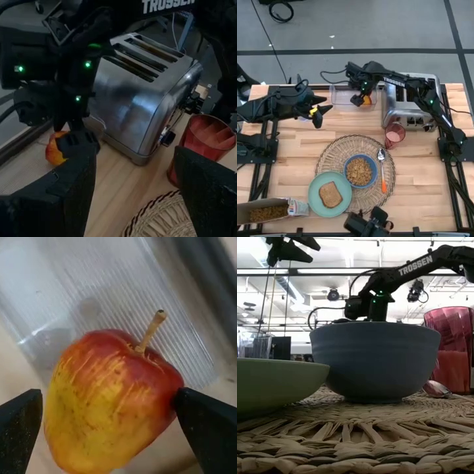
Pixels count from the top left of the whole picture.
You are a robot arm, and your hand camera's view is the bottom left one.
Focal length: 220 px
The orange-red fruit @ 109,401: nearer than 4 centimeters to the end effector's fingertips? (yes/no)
Yes.
